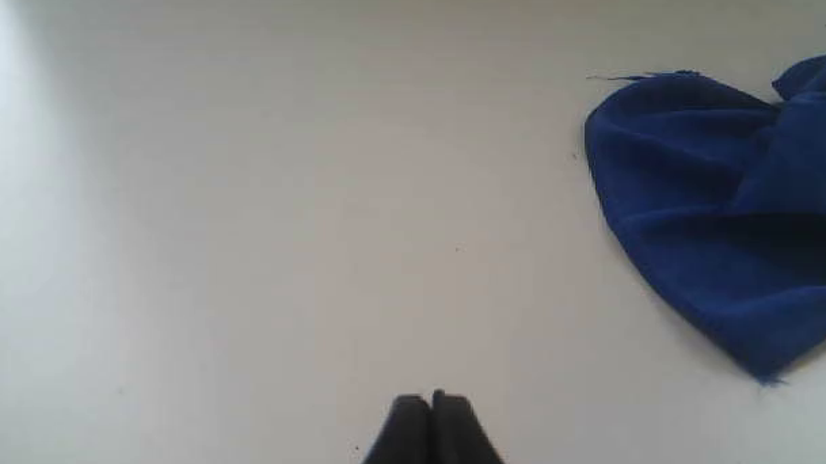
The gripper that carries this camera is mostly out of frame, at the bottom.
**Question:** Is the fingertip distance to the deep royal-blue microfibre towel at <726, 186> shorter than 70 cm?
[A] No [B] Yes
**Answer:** B

